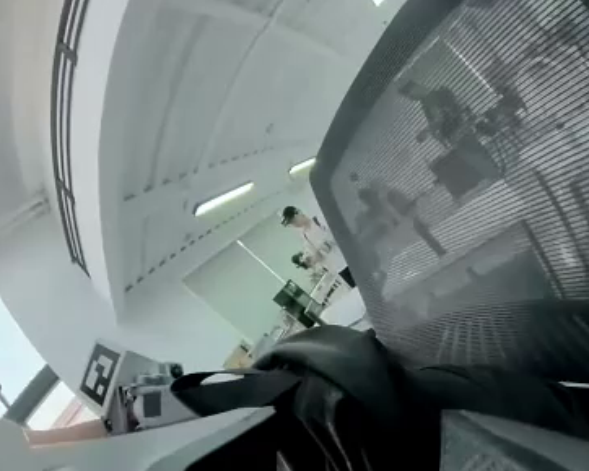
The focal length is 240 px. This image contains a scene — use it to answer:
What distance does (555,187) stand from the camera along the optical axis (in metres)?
0.132

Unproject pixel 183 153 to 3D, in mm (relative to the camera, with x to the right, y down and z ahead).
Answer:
(-1232, -918, 2765)

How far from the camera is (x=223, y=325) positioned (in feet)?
13.969

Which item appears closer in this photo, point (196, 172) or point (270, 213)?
point (196, 172)

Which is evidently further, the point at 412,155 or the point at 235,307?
the point at 235,307

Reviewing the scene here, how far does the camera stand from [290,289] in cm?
483.7

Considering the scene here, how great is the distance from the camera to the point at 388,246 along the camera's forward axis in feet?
1.142

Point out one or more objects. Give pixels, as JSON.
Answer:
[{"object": "bag", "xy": [363, 452]}]

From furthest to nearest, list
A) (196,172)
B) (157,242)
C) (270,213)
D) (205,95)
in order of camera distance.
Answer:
(270,213) > (157,242) > (196,172) > (205,95)

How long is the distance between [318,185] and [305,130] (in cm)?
484.9

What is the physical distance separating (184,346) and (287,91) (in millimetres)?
4040

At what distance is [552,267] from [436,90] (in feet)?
0.676

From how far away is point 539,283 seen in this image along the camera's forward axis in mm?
158

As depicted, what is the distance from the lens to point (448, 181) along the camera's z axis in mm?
237

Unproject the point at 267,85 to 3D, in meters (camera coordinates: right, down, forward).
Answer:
(-0.377, -1.810, 2.945)

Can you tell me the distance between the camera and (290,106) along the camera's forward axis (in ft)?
12.340

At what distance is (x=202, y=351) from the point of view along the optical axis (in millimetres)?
3771

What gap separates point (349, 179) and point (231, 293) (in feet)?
15.533
